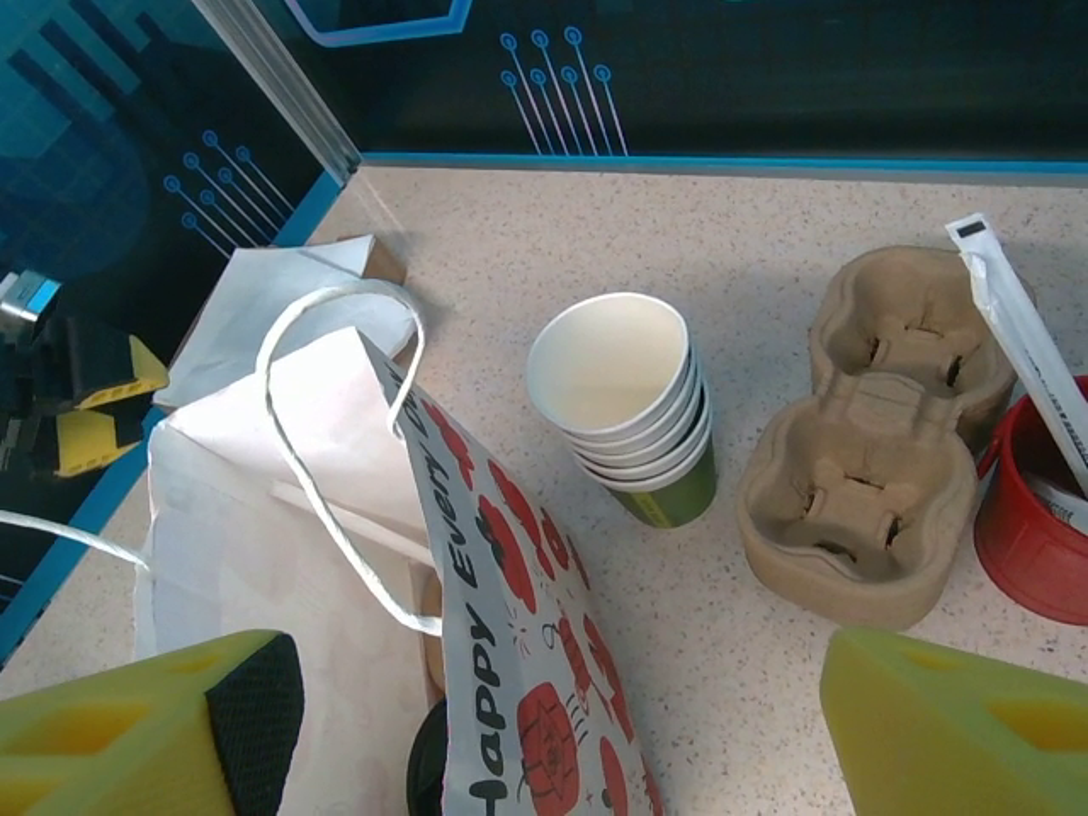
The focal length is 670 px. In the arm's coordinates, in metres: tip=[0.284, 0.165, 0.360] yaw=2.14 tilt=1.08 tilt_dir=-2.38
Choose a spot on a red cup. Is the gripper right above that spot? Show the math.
Red cup: at (1032, 553)
Going straight down, the gripper lands at: (771, 806)
Gap right in the image ~ 0.149 m
Gap up in the image ~ 0.101 m
Image right, in the arm's axes = (cos(yaw), sin(yaw)) = (cos(2.14), sin(2.14)) = (-0.539, 0.842)
Image up, in the arm's axes = (-sin(yaw), cos(yaw)) = (-0.842, -0.539)
Move = gap right * image right + gap up * image up = 0.149 * (-0.539, 0.842) + 0.101 * (-0.842, -0.539) = (-0.165, 0.071) m
Goal = tip + move = (0.284, 0.165) + (-0.165, 0.071) = (0.119, 0.236) m
Distance to move = sqrt((-0.165)**2 + 0.071**2) = 0.180 m
Lined up (within 0.02 m)? 0.180 >= 0.02, so no
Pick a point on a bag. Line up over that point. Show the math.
Bag: at (541, 730)
Going straight down, the gripper lands at: (771, 806)
Gap right in the image ~ -0.060 m
Gap up in the image ~ 0.014 m
Image right, in the arm's axes = (cos(yaw), sin(yaw)) = (cos(2.14), sin(2.14)) = (-0.539, 0.842)
Image up, in the arm's axes = (-sin(yaw), cos(yaw)) = (-0.842, -0.539)
Move = gap right * image right + gap up * image up = -0.060 * (-0.539, 0.842) + 0.014 * (-0.842, -0.539) = (0.021, -0.058) m
Goal = tip + move = (0.284, 0.165) + (0.021, -0.058) = (0.305, 0.107) m
Distance to move = sqrt(0.021**2 + (-0.058)**2) = 0.062 m
Lined up already (within 0.02 m)? 0.062 >= 0.02, so no
